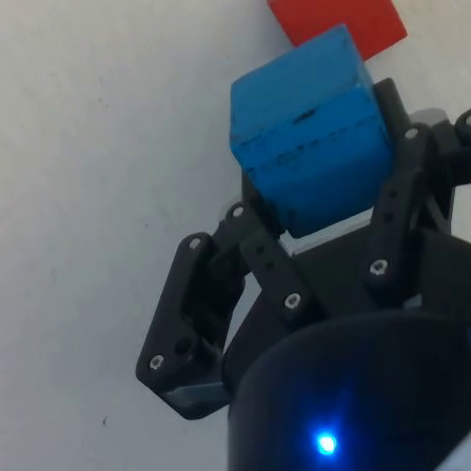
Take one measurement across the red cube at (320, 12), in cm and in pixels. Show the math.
Real span ~ 5.8 cm
Endpoints: (272, 12), (397, 12)
Span in the image = 397 - 272 = 125 px
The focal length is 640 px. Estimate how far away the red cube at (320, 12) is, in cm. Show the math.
Distance from the camera = focal length * real span / span in the image = 640 * 5.8 / 125 = 29.7 cm
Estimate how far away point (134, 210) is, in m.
0.43
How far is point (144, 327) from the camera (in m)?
0.50
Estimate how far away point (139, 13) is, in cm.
34.6
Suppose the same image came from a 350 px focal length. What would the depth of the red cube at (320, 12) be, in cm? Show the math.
Distance from the camera = focal length * real span / span in the image = 350 * 5.8 / 125 = 16.2 cm
